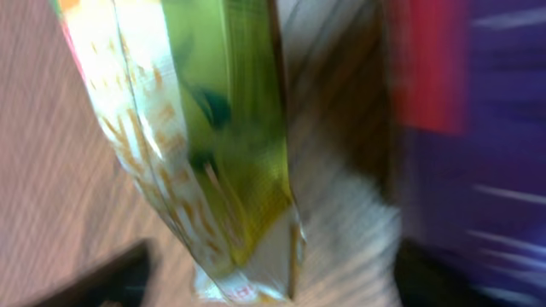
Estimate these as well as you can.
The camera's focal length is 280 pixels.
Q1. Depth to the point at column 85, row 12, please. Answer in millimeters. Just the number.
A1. 71

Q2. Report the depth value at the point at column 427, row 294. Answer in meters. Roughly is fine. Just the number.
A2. 0.07

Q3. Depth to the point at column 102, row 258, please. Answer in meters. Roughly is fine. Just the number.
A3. 0.17

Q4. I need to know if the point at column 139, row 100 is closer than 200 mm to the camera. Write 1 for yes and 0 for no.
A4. 1

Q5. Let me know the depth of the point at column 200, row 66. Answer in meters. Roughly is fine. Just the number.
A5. 0.08

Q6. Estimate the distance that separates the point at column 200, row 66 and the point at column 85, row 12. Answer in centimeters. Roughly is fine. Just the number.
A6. 3

